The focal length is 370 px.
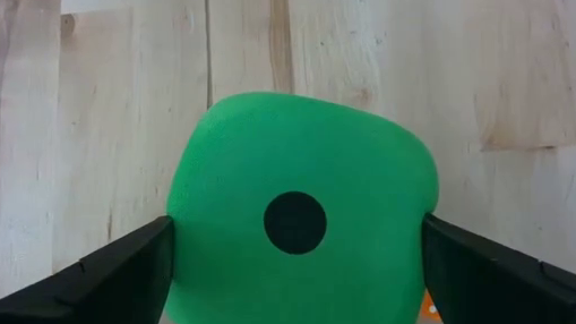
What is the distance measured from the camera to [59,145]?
18.8cm

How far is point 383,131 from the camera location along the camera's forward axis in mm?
106

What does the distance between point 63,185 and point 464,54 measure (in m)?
0.216

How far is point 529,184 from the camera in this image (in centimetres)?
17.7

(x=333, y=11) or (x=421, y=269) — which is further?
(x=333, y=11)

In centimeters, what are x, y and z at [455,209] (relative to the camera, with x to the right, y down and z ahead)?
(7.8, 2.2, 17.6)

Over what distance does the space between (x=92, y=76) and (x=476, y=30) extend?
7.97 inches

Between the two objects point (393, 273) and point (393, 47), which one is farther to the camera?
point (393, 47)

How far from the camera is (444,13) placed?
7.52 inches

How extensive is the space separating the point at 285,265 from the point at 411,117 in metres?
0.117

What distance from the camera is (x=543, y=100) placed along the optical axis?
0.182 metres

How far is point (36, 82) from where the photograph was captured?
7.66 inches

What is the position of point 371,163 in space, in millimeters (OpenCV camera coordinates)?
(23, 0, 102)

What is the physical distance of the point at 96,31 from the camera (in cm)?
19.8

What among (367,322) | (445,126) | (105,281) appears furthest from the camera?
(445,126)

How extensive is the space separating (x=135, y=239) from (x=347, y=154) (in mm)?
59

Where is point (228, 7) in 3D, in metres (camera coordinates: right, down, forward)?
(-0.033, -0.083, 0.196)

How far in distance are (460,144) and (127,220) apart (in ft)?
0.552

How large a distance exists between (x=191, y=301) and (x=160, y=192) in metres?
0.096

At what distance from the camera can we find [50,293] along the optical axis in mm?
59

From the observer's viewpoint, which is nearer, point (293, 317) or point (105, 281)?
point (105, 281)

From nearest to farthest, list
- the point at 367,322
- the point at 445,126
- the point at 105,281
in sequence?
the point at 105,281 < the point at 367,322 < the point at 445,126

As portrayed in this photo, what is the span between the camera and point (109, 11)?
0.653ft
